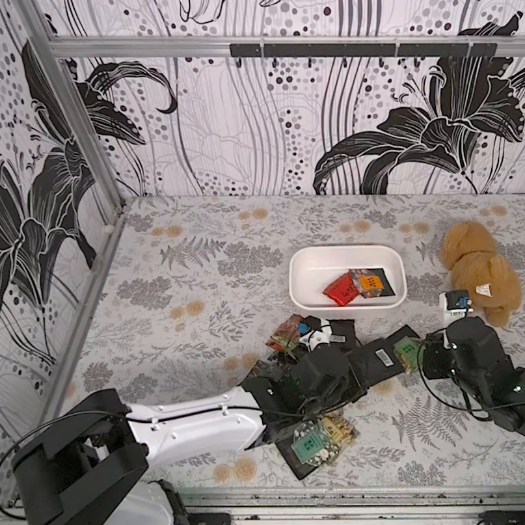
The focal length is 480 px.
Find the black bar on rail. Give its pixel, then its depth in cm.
(456, 51), 92.5 cm
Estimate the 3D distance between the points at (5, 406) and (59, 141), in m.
0.53
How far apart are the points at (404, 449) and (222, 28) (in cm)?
86.1
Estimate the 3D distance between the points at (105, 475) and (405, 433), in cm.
57.6
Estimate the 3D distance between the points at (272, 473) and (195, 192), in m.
0.73
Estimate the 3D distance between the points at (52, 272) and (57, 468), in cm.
63.7
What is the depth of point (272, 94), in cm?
104.6
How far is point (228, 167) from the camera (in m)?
1.20
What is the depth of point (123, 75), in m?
1.00
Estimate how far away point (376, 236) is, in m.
1.17
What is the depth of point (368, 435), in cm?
85.9
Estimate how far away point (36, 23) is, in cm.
88.1
